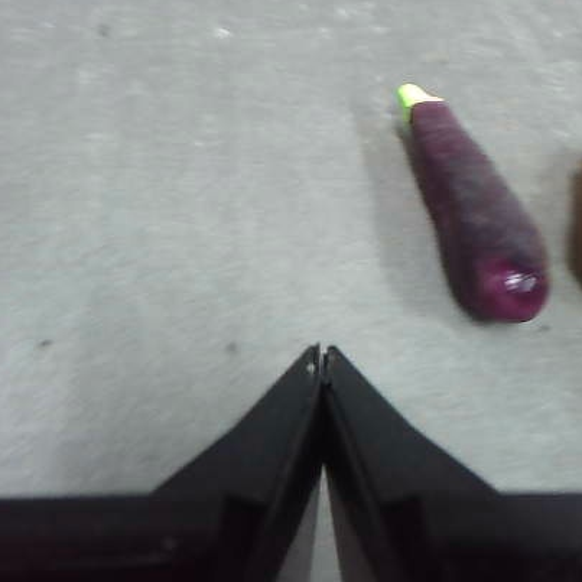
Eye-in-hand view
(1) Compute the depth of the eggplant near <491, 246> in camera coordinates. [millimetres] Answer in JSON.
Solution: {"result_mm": 293}
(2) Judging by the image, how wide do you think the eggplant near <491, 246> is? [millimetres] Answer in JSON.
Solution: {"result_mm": 44}
